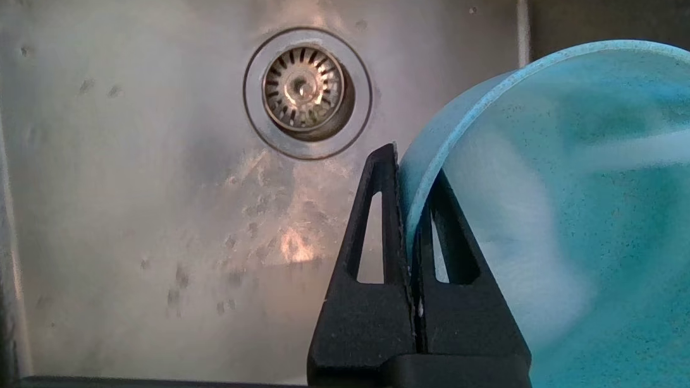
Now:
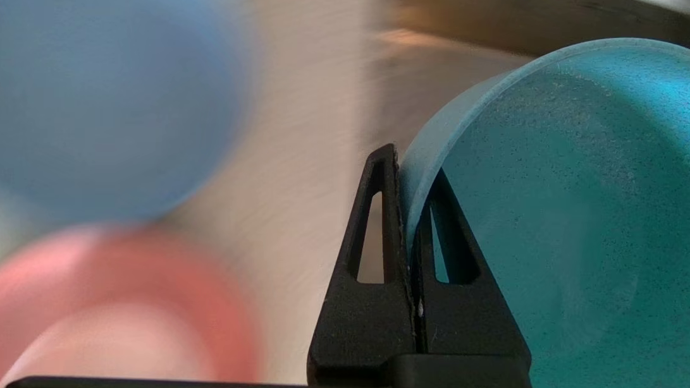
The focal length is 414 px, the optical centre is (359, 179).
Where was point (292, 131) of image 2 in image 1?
out of view
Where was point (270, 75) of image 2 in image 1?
out of view
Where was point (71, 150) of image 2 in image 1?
out of view
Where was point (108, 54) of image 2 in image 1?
out of view
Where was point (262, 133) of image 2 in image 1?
out of view
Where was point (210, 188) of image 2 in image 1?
out of view
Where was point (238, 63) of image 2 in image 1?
out of view
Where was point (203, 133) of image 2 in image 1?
out of view
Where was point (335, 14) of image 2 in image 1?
out of view
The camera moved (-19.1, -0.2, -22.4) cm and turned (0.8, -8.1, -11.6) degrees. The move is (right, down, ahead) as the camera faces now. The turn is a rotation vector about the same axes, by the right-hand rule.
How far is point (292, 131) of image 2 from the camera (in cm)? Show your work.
In image 1: out of view, so can't triangulate
Depth ≈ 31.0 cm
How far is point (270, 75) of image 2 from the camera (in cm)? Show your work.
In image 1: out of view, so can't triangulate
Depth ≈ 30.1 cm
